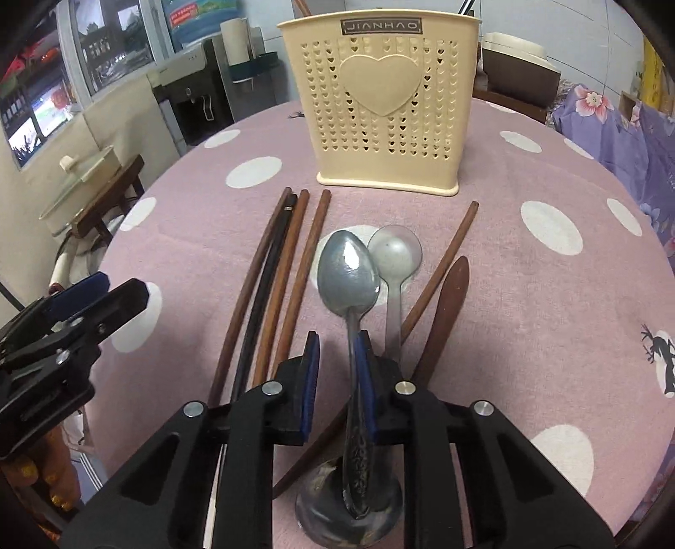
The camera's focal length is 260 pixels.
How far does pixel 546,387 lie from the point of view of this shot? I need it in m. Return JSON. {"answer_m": 0.102}
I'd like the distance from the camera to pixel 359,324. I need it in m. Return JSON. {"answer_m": 0.144}
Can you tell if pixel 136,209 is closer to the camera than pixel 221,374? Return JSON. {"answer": false}
